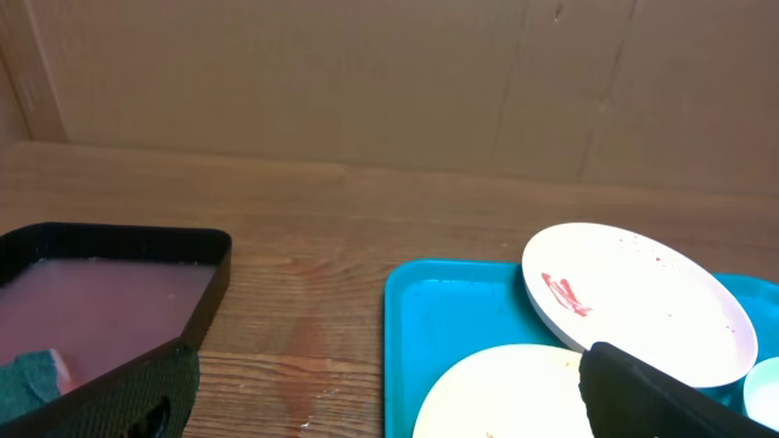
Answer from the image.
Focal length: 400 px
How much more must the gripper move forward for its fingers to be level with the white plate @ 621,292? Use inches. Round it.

9

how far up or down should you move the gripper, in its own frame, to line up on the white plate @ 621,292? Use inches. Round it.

6 down

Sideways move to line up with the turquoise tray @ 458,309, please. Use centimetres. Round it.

6 to the right

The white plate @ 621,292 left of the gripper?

nope

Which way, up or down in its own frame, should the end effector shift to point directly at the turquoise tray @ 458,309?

down

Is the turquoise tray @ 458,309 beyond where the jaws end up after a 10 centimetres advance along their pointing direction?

yep

